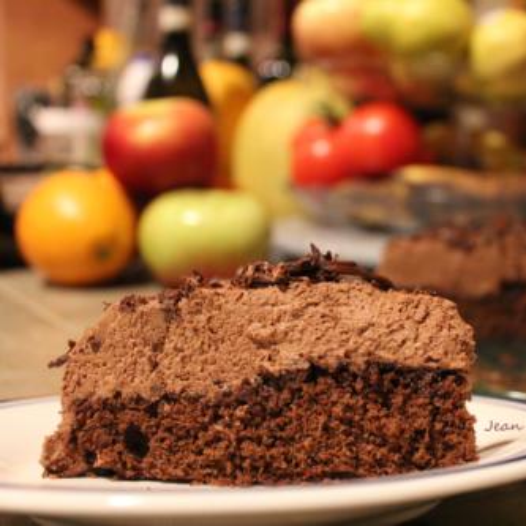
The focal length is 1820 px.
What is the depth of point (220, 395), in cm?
76.3
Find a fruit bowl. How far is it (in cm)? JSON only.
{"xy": [468, 196], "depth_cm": 122.5}
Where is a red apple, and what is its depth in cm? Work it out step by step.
Location: (161, 146)
Edges: (103, 150), (215, 141)
Apparent size = √((215 - 103)² + (150 - 141)²) = 112 px
True size ≈ 7.7 cm
Depth = focal length × true size / apparent size = 1820 × 7.7 / 112 = 125.1 cm
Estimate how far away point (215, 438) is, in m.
0.76
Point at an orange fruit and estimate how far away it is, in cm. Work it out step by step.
Location: (76, 228)
Edges: (16, 231), (133, 225)
Apparent size = √((133 - 16)² + (231 - 225)²) = 117 px
True size ≈ 8.0 cm
Depth = focal length × true size / apparent size = 1820 × 8.0 / 117 = 124.4 cm
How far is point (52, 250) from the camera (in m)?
1.24
